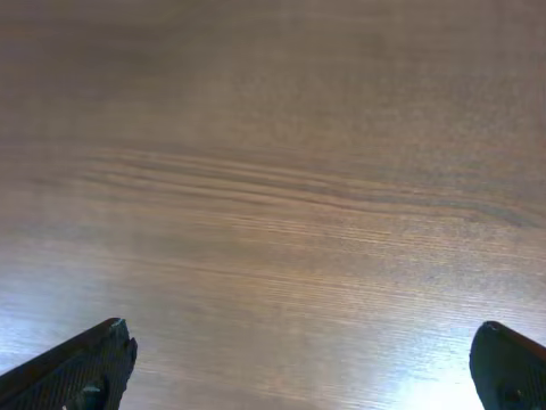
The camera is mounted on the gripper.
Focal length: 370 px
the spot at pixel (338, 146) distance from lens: 0.342 m
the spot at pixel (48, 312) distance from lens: 0.379 m
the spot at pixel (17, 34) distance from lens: 0.398 m
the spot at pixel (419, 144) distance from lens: 0.330 m
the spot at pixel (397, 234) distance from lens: 0.330 m
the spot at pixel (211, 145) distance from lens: 0.361 m
